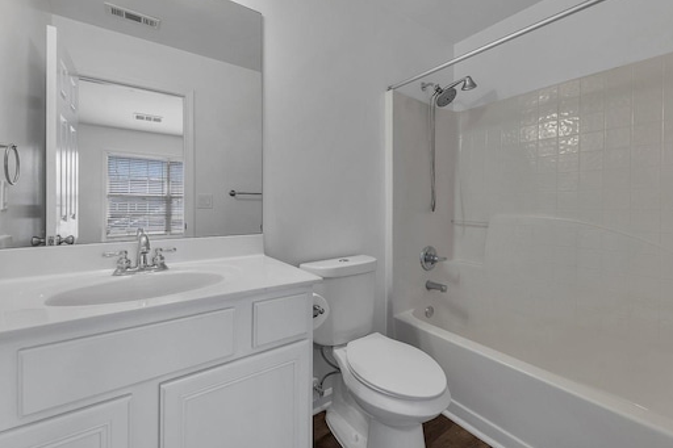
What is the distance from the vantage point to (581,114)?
1.59 m

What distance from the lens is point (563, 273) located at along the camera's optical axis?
1.67 meters

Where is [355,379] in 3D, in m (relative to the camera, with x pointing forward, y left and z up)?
(1.21, -0.08, -0.59)

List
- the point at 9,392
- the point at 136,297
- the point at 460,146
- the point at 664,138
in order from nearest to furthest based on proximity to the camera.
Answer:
the point at 9,392 < the point at 136,297 < the point at 664,138 < the point at 460,146

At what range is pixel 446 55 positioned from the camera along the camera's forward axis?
7.07 ft

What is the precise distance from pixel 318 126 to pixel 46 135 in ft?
3.36

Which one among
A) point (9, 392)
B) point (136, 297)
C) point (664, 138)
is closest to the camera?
point (9, 392)

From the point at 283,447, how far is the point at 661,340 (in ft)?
5.59

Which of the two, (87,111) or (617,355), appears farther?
(617,355)

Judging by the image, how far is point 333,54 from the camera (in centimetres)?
162

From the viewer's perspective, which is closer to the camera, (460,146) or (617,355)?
(617,355)

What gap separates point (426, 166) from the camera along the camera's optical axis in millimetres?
2028

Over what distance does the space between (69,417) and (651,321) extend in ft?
7.07

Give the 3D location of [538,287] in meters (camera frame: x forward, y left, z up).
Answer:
(1.75, -1.18, -0.37)

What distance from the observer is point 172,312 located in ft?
2.62

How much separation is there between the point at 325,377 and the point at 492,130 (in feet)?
5.95

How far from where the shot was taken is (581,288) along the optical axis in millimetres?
1600

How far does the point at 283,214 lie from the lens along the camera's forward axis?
1498mm

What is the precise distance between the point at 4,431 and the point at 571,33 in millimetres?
2624

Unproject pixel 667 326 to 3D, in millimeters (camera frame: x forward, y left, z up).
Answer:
(1343, -1516, -467)

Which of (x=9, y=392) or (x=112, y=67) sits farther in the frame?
(x=112, y=67)

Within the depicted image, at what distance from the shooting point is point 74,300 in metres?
0.97

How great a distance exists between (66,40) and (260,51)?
672mm
